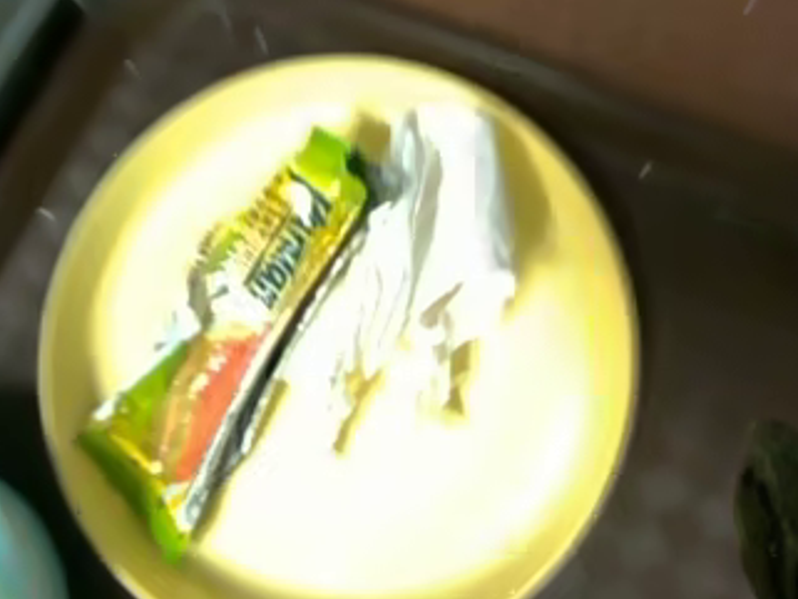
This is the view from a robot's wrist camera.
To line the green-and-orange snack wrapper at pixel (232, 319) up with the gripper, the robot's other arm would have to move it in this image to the right.
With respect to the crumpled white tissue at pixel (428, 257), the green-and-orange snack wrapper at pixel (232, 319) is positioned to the left in the frame.
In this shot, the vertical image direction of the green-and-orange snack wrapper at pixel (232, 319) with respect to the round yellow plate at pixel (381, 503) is up.
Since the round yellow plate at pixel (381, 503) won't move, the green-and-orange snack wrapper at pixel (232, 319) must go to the right in the image to meet it.
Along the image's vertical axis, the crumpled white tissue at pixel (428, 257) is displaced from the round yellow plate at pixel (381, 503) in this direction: up.
